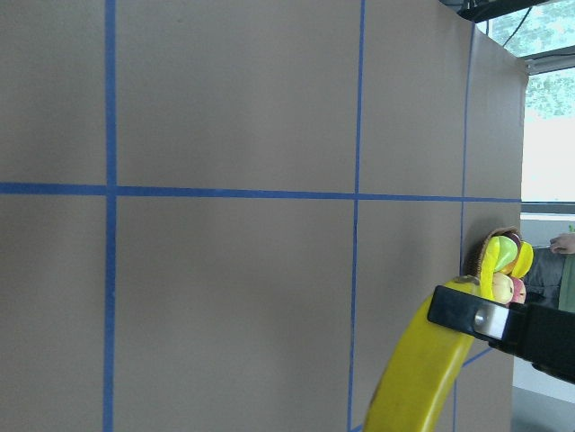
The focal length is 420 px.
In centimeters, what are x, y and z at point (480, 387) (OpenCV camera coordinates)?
(50.1, 44.1, 108.2)

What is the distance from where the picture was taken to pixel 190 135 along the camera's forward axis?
0.469m

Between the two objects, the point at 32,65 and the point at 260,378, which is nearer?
the point at 32,65

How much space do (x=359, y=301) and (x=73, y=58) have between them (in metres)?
0.537

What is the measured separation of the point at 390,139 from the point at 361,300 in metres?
0.287

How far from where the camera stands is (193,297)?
0.478 m

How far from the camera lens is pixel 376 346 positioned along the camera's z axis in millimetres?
743

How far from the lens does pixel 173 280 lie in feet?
1.510

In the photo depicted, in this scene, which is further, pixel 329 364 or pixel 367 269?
pixel 367 269

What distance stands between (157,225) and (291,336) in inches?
10.27

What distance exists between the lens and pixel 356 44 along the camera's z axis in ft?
2.187

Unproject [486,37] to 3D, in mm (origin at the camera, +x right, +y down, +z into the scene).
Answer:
(486, -440, 1015)

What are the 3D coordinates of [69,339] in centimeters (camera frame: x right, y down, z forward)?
(-20.3, 11.4, 38.8)

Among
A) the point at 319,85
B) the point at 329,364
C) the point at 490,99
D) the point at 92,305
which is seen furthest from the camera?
the point at 490,99

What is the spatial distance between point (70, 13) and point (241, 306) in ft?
1.184

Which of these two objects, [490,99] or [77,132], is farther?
[490,99]

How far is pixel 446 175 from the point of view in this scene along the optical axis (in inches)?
35.50

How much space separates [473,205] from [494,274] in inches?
6.70

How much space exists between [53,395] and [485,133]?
1.034m

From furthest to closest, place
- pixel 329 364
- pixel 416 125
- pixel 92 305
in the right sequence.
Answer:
pixel 416 125, pixel 329 364, pixel 92 305

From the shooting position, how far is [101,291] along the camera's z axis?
1.334ft

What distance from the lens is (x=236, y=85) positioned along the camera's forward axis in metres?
0.509

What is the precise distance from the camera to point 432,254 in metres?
0.873
